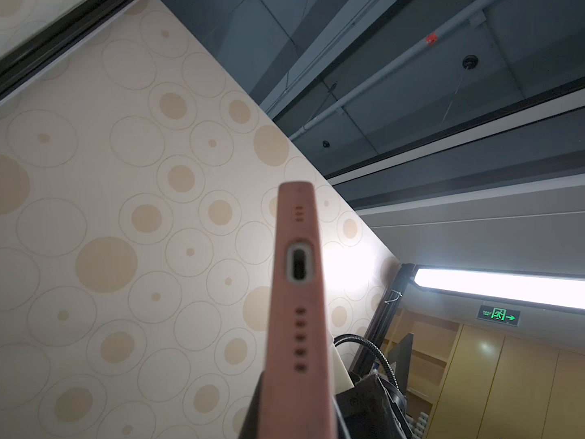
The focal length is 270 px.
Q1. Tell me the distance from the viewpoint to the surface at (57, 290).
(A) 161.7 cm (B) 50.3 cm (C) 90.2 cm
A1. B

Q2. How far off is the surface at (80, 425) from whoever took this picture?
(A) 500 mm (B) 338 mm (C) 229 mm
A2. A

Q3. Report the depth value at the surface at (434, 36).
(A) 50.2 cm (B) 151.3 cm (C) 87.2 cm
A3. B

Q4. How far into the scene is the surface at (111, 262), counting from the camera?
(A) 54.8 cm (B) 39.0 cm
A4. A

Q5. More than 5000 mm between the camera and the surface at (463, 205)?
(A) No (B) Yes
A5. A

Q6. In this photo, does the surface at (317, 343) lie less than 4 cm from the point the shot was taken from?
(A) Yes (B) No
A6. B

